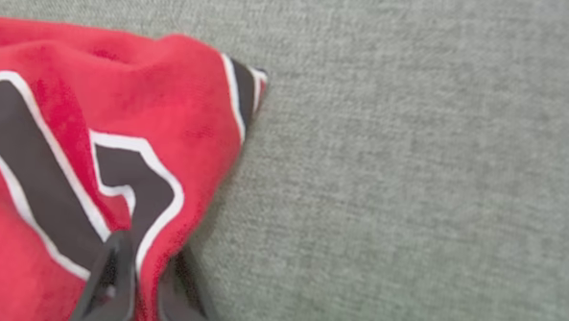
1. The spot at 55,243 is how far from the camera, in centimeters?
Maybe 8.6 cm.
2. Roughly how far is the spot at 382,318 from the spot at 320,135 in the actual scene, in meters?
~0.037 m
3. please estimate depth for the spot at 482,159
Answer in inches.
That's 4.0 in.
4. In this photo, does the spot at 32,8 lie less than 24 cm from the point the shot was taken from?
yes
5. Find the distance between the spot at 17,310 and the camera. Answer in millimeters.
That's 75 mm.
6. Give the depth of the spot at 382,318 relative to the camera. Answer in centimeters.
Approximately 9.1 cm.
